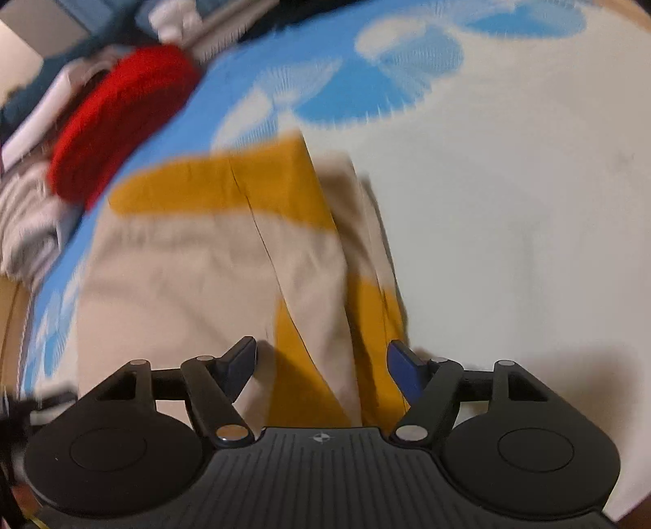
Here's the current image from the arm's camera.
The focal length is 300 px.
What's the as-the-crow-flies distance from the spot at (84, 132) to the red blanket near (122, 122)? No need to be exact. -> roughly 12 centimeters
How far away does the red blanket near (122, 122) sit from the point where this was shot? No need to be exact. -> roughly 63 centimeters
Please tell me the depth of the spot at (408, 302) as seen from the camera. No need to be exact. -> roughly 20 centimeters
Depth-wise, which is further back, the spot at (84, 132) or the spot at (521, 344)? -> the spot at (84, 132)
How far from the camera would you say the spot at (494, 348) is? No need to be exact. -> roughly 17 centimeters
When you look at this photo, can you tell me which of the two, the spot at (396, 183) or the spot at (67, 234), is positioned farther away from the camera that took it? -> the spot at (67, 234)
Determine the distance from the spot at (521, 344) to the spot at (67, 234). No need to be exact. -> roughly 118 centimeters
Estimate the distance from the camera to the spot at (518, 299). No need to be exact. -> roughly 17 centimeters
